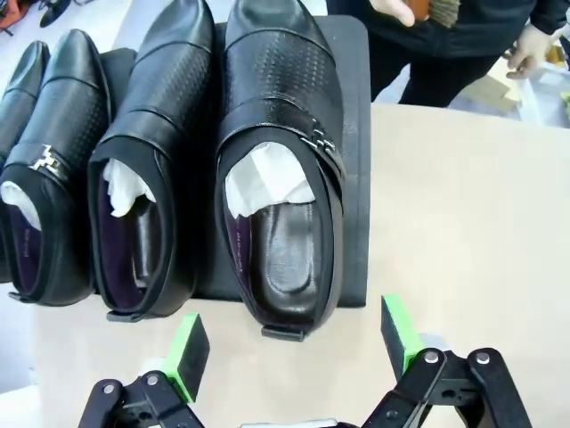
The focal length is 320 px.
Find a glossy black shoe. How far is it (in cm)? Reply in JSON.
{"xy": [283, 97], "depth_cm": 18.5}
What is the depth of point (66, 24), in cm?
169.0
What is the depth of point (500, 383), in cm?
7.2
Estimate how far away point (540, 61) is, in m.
0.46
